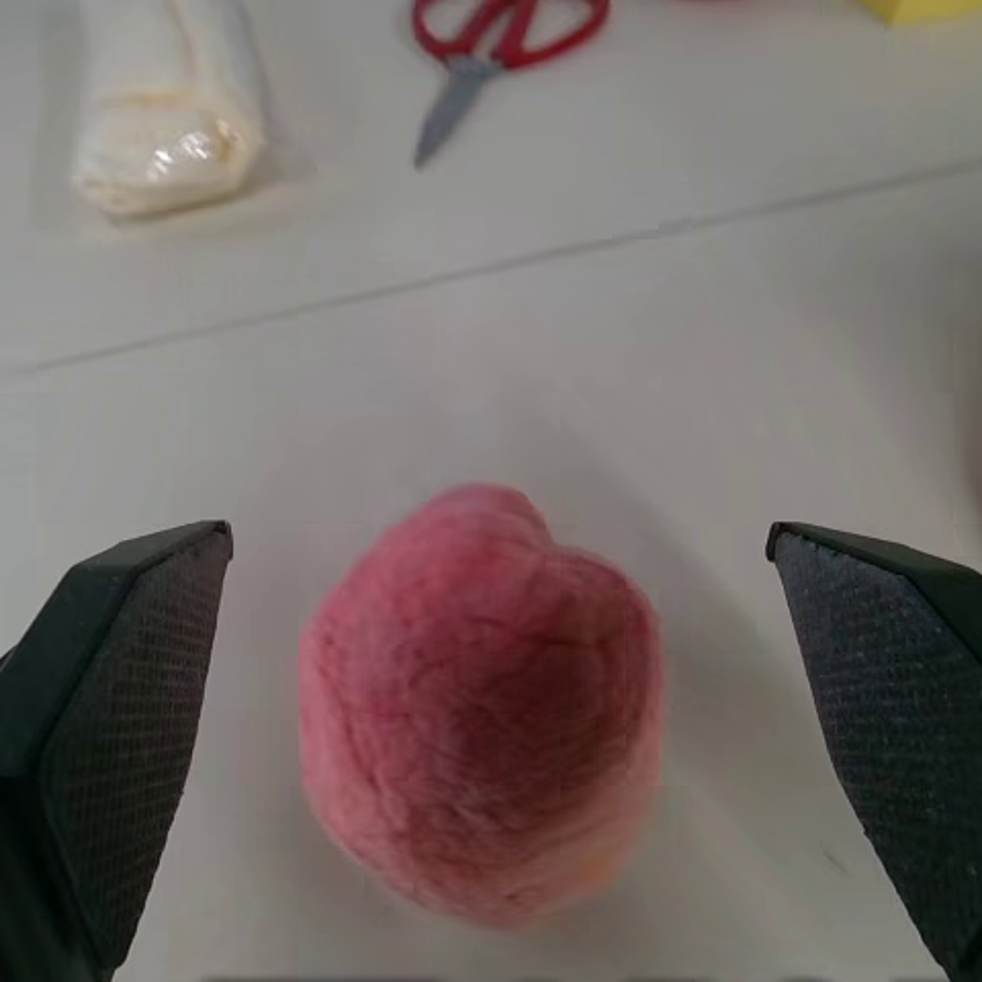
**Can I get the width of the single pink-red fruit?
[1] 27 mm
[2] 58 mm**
2

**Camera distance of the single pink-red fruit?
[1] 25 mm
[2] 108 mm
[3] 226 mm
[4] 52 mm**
2

